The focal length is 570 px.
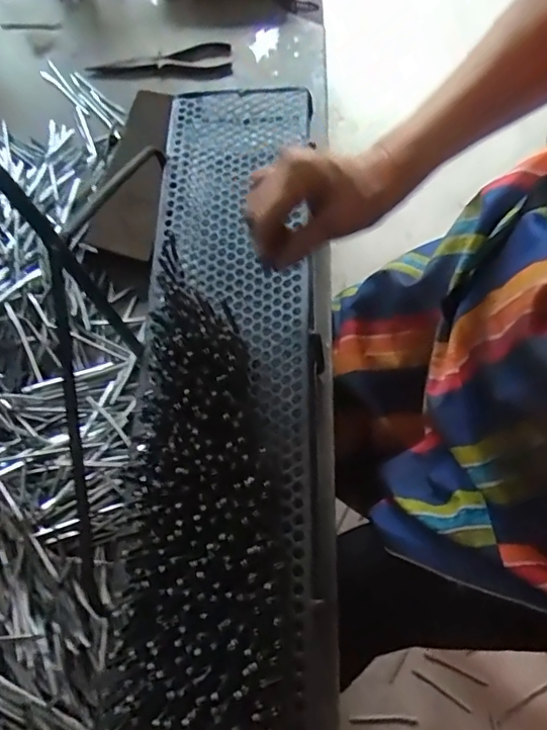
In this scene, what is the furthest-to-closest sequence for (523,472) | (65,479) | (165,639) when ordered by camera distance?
(65,479)
(523,472)
(165,639)

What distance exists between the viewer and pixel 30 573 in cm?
48.6

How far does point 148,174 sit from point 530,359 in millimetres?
433

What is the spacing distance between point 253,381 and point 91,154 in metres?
0.412

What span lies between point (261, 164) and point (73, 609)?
0.452 meters

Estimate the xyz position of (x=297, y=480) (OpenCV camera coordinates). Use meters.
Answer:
(0.019, 0.088, 0.431)

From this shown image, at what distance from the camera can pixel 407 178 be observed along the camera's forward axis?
41.7 cm

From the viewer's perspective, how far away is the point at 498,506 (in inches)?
17.52

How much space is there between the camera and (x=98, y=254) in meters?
0.601

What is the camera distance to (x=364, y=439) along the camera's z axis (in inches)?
23.19

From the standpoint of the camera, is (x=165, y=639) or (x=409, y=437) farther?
(x=409, y=437)

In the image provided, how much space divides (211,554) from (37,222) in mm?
235

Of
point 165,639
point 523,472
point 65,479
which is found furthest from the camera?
point 65,479

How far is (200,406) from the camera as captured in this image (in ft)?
1.388

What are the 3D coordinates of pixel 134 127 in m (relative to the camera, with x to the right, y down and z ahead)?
(-0.168, -0.290, 0.714)

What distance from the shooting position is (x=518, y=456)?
0.407 m

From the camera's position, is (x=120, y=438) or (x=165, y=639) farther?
(x=120, y=438)

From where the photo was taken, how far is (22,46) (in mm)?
825

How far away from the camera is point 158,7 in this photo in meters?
0.858

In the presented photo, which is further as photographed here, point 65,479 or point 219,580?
point 65,479

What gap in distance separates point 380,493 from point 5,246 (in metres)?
0.485

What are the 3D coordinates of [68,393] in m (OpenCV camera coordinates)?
(-0.200, 0.029, 0.571)

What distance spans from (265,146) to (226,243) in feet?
0.418
